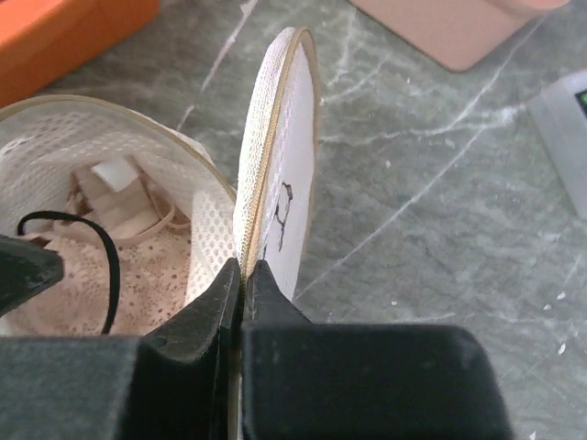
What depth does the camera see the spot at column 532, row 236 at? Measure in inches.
12.7 inches.
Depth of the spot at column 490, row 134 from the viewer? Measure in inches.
13.1 inches.
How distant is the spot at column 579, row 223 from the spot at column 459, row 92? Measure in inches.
5.5 inches.
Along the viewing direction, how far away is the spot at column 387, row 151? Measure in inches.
12.7 inches.
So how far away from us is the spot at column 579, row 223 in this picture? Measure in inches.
12.9 inches.
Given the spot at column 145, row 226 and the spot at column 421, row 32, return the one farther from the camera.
The spot at column 421, row 32.
